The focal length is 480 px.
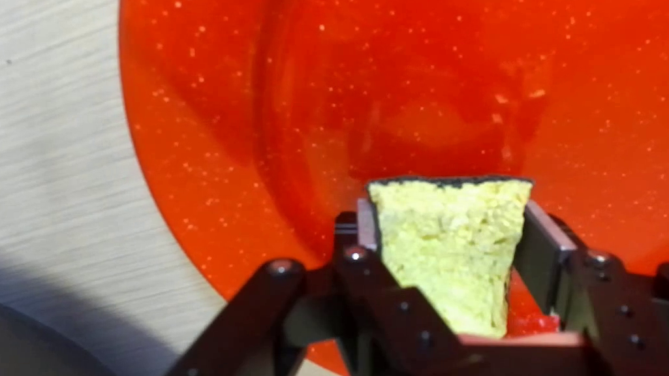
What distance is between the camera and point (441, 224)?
15.0 centimetres

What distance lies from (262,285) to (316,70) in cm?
7.3

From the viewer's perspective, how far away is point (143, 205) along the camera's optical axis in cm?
19.2

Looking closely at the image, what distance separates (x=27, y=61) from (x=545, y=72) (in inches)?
6.69

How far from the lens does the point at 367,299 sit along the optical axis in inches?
4.02

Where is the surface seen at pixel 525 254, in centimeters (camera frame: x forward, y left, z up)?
(15.4, -6.2, -2.2)

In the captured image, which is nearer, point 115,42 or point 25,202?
point 115,42

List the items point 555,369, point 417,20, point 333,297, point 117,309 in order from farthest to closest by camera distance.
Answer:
point 117,309
point 417,20
point 333,297
point 555,369

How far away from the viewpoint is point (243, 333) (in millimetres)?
98

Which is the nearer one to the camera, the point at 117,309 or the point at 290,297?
the point at 290,297

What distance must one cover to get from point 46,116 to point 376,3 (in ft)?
0.403

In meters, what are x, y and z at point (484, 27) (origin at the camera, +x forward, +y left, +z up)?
(0.143, -0.046, 0.049)

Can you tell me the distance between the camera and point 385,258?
15.3cm

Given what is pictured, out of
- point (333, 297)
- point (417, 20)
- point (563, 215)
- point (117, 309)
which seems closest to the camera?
point (333, 297)

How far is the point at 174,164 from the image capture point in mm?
160

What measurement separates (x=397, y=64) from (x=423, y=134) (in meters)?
0.027

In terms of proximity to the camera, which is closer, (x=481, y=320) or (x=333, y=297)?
(x=333, y=297)

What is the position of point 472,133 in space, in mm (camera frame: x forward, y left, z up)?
(163, -47, 19)

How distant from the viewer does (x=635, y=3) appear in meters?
0.137

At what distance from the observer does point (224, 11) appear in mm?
135

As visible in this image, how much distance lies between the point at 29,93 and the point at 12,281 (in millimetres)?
99

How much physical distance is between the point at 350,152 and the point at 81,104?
0.095 meters

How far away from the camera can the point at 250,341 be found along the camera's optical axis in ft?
0.314
